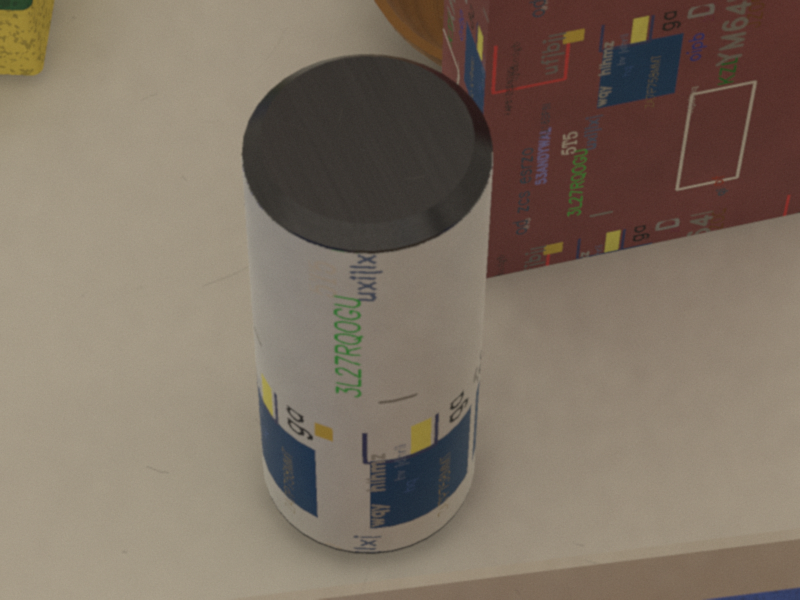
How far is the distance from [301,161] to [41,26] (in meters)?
0.203

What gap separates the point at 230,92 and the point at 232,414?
10.7 centimetres

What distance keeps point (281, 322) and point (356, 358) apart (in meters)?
0.018

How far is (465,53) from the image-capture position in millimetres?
621

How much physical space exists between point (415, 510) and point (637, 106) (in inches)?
4.53

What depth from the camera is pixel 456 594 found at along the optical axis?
62.9 centimetres

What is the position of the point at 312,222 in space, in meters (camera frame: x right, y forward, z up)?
(-0.018, 0.519, 0.016)

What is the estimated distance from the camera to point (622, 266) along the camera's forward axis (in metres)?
0.677

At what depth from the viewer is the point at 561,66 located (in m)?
0.608

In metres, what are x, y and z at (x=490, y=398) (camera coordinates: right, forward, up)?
(0.023, 0.652, -0.025)

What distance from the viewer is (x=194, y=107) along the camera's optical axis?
2.319ft

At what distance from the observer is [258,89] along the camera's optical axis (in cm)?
71.1

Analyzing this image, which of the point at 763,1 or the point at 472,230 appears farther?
the point at 763,1

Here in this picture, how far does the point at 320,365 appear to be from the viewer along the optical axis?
0.556 m

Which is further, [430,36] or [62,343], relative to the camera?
[430,36]

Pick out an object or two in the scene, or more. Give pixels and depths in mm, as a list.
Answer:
- can [367, 296]: 531 mm

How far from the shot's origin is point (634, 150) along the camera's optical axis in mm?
643

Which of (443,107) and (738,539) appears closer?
(443,107)
